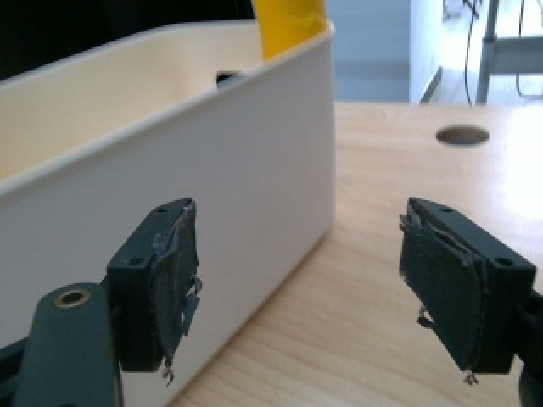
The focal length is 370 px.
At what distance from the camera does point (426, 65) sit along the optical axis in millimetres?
1772

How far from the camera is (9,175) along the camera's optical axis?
0.255 m

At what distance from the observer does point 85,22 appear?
50.20 inches

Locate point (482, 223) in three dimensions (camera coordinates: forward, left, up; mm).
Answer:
(273, -156, -14)

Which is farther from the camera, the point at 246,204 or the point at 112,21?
the point at 112,21

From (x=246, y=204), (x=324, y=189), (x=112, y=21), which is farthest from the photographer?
(x=112, y=21)

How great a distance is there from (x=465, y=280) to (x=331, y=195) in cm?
20.9

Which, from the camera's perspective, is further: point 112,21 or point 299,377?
point 112,21

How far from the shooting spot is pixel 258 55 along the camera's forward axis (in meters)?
0.278

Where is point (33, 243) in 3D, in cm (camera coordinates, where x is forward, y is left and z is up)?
(12.7, 8.3, -1.4)

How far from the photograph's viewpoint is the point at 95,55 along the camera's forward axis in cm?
28.1

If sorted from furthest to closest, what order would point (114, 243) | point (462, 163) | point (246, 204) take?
point (462, 163), point (246, 204), point (114, 243)

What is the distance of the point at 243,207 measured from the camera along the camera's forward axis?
0.204m

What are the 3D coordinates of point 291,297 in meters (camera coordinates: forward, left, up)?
(0.248, -0.013, -0.063)

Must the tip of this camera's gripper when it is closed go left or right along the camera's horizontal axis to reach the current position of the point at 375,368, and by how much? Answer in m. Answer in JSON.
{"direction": "right", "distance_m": 0.048}

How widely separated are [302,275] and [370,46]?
1540 mm

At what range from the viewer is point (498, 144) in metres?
0.358

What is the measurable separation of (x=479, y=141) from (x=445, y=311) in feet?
1.129

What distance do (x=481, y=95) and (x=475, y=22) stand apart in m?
1.211

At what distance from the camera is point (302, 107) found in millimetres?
222

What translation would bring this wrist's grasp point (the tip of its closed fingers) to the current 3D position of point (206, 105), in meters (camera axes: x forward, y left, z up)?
(0.053, 0.037, 0.050)

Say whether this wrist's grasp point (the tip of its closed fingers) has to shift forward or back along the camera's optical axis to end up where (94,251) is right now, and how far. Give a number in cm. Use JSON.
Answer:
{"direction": "forward", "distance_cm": 2.4}

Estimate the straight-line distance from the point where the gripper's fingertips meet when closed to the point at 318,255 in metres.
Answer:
0.170

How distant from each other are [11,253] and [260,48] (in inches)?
8.50

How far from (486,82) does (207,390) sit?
1538mm

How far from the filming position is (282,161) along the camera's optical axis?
0.220 metres

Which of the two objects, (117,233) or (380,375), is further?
(380,375)
